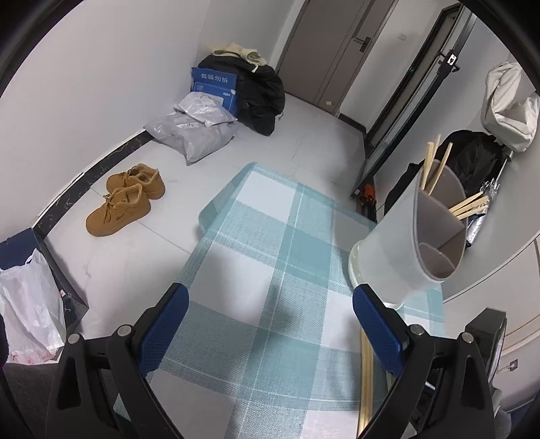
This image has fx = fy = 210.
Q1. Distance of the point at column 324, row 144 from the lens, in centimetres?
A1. Maybe 145.6 cm.

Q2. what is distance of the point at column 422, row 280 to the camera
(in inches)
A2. The point at column 422, row 280 sits about 6.7 in away.

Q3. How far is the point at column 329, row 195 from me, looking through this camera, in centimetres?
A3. I'd say 107.3 cm.

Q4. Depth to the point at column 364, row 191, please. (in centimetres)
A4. It's about 108.5 cm away.

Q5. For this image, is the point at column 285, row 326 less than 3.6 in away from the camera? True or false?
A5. false

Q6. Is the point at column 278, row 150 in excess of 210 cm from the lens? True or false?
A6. false

